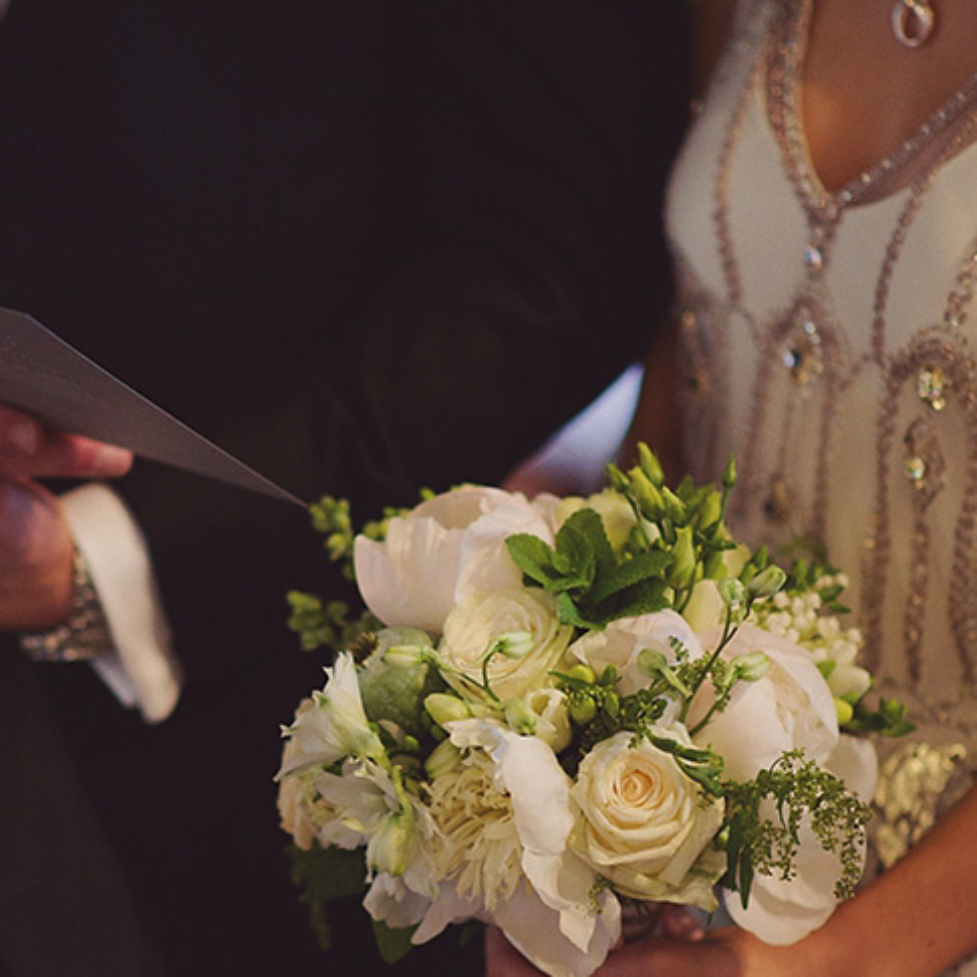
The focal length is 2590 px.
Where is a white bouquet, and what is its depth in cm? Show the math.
Position in the image: (581, 740)
Endpoints: (303, 637), (865, 824)
Size in pixels = sqrt((865 - 303)^2 + (824 - 637)^2) = 592 px
True size: about 20.2 cm
Distance from the camera = focal length * true size / size in pixels = 2590 * 20.2 / 592 = 88.4 cm
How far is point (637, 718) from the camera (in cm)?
86.2
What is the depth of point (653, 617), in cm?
87.5
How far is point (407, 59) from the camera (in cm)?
119.9
